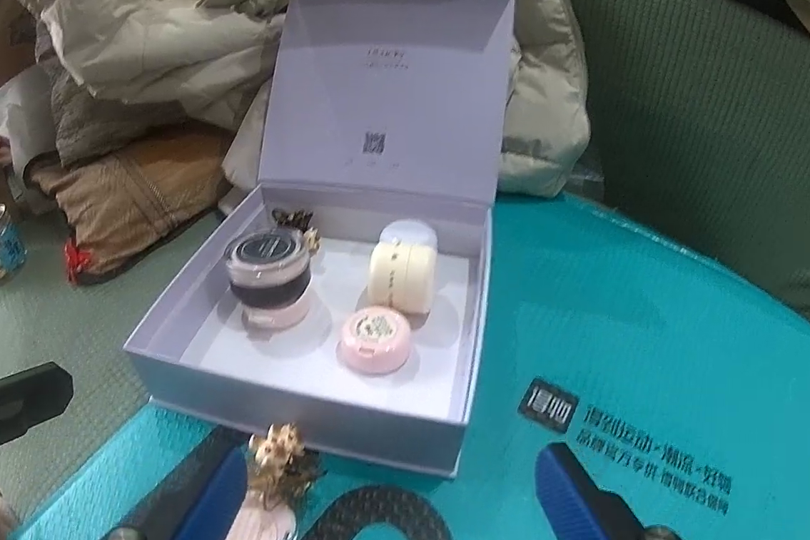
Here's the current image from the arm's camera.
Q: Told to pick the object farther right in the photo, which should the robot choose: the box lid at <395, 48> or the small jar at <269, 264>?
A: the box lid
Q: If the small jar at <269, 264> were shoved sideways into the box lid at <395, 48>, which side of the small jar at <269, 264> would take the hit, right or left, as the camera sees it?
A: right
